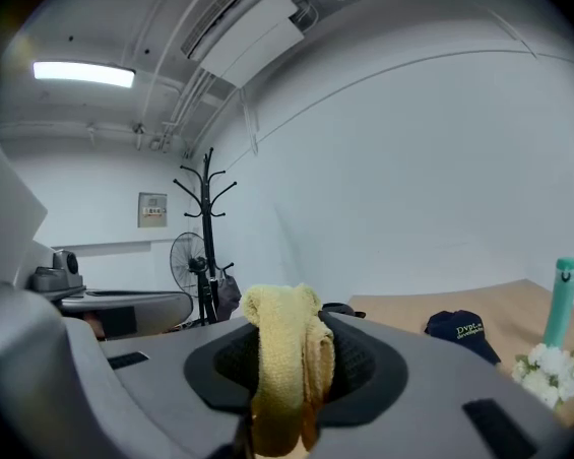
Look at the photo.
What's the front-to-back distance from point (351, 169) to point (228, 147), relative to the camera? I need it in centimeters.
104.3 cm

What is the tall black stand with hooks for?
It is used for hanging up coats, hats and bags.

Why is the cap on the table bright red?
The cap isn't bright red; it is dark navy with light lettering.

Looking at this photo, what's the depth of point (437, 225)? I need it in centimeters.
60.0 cm

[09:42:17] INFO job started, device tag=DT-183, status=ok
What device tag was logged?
DT-183

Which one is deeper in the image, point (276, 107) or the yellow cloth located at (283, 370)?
point (276, 107)

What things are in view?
Yellow cloth, dark cap, white flowers, green bottle-like object, coat stand, fan, ceiling light.

